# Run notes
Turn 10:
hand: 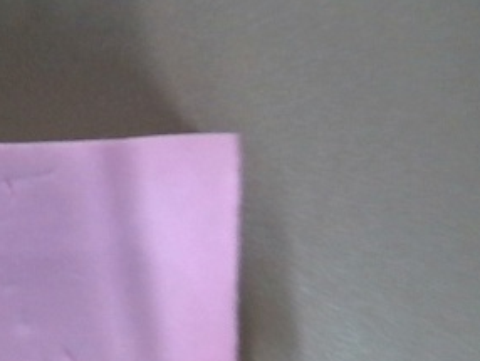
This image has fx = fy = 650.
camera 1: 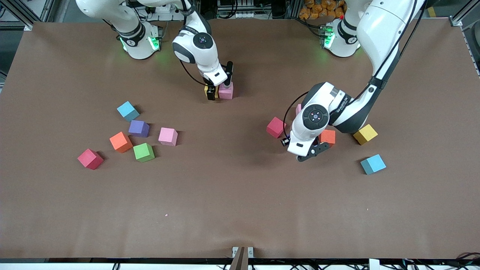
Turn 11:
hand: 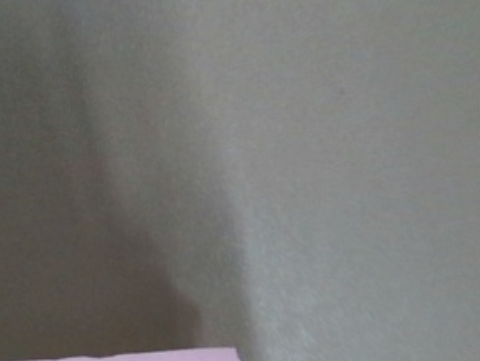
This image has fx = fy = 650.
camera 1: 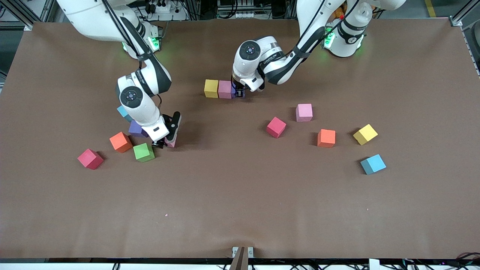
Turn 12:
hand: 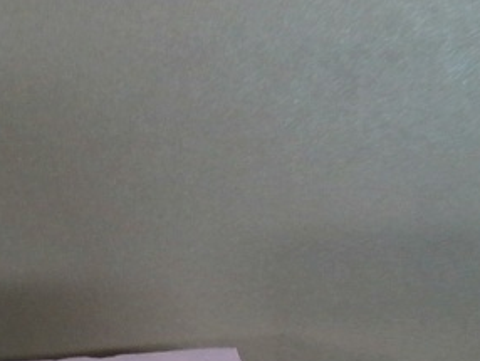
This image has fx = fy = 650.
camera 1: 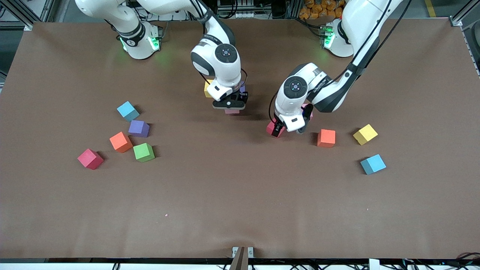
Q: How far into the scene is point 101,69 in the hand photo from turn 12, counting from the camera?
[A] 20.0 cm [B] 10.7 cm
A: A
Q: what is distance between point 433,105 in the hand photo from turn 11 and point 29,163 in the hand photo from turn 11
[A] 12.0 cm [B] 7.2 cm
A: A
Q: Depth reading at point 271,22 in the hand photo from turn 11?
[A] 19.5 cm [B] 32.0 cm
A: A
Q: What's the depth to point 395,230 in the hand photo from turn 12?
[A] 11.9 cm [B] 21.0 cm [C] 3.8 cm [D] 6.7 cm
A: B
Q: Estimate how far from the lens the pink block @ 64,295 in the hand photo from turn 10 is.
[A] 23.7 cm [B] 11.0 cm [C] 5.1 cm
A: B
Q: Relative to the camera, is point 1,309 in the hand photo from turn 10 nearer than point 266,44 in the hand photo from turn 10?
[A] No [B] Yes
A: B
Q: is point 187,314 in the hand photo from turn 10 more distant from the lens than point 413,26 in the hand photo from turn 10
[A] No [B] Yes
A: A
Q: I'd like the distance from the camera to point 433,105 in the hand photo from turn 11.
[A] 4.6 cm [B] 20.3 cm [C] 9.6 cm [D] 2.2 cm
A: B
